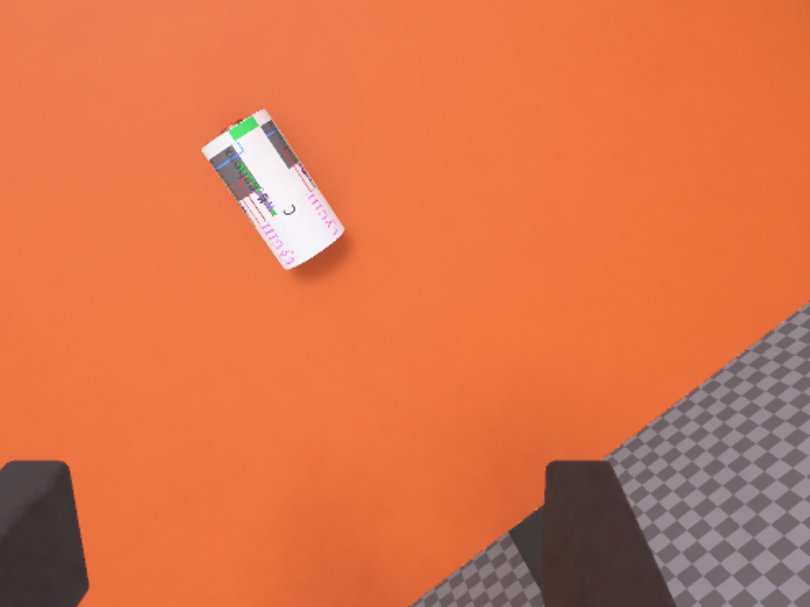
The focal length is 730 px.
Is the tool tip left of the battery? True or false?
false
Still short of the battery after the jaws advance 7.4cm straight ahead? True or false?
true
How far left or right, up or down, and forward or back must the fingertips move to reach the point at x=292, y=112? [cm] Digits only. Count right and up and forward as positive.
-3.4, +4.5, +18.6
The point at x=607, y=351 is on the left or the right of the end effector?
right
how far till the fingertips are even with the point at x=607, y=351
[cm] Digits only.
20.2
